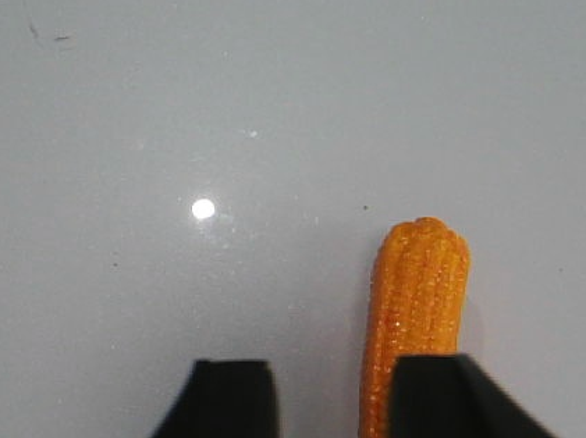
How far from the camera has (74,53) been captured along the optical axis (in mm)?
454

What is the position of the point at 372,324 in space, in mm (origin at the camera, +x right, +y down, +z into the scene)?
(37, 49, 316)

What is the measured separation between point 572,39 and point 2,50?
37.1 centimetres

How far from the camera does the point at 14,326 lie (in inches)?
14.11

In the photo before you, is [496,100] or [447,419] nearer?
[447,419]

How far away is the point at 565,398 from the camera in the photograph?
12.87 inches

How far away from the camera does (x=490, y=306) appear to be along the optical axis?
0.352 m

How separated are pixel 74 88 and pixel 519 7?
0.973 ft

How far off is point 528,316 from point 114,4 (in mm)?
336

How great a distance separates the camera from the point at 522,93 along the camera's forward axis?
16.63 inches

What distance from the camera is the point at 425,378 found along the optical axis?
4.16 inches

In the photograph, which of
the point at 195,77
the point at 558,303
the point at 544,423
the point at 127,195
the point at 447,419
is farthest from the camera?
the point at 195,77

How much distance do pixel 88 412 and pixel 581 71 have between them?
0.349 m

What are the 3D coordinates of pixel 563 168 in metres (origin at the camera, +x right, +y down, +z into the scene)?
(0.156, -0.029, 0.393)

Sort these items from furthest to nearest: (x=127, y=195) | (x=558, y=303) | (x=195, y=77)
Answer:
(x=195, y=77) → (x=127, y=195) → (x=558, y=303)

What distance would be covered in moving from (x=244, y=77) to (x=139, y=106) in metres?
0.068

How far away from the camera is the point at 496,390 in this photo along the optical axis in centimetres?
10.2

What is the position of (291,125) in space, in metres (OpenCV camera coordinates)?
(-0.001, -0.057, 0.417)

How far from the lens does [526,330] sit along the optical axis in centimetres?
34.5

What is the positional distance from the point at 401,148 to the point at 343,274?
9.1cm

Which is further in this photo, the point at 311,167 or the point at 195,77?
the point at 195,77

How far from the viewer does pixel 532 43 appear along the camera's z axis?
17.43 inches
